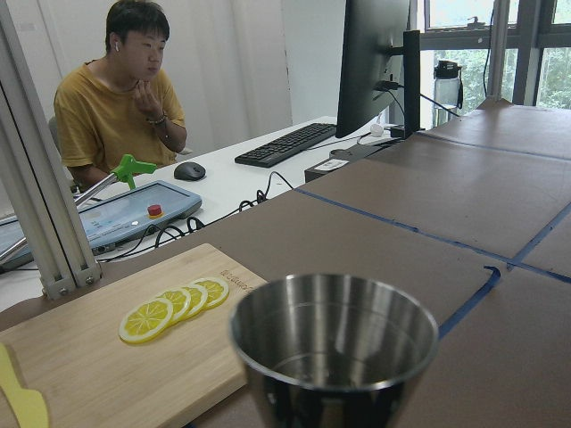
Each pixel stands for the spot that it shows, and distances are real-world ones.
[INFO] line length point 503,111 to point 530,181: 0.515 m.
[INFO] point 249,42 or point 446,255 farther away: Point 249,42.
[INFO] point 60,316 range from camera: 0.464 m.
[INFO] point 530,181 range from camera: 0.709 m.
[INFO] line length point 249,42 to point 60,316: 2.217 m.
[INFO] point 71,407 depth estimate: 0.347 m.
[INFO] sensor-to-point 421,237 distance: 0.577 m.
